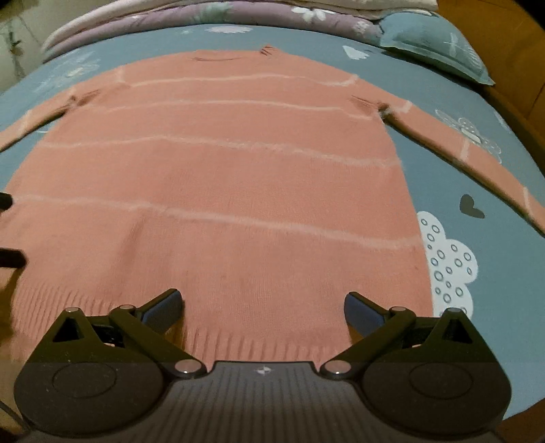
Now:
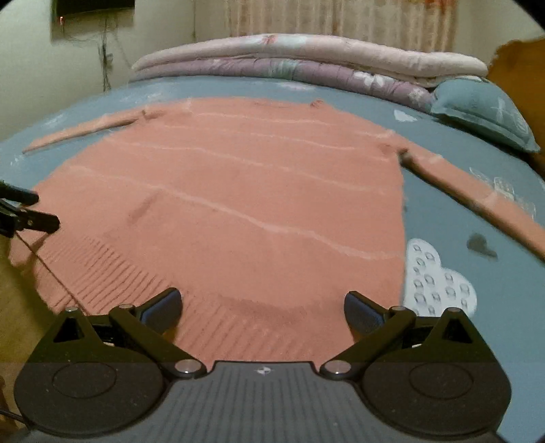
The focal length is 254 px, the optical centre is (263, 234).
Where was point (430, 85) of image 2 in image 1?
[374, 18]
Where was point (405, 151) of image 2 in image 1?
[386, 106]
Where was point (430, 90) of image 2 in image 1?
[375, 22]
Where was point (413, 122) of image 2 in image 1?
[367, 60]
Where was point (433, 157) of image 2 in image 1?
[404, 105]
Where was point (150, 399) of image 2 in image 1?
on the gripper
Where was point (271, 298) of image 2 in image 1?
[328, 320]
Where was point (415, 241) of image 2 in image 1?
[421, 215]
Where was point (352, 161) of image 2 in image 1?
[336, 125]
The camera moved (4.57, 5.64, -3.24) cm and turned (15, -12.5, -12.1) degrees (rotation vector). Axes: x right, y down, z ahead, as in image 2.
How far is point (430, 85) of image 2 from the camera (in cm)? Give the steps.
Match in image 1: (374, 18)
Lens distortion: too large to triangulate
Depth by eye ≈ 66.1 cm
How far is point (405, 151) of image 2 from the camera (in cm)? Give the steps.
Match in image 1: (386, 106)
Lens distortion: too large to triangulate
Depth by eye ≈ 28.5 cm
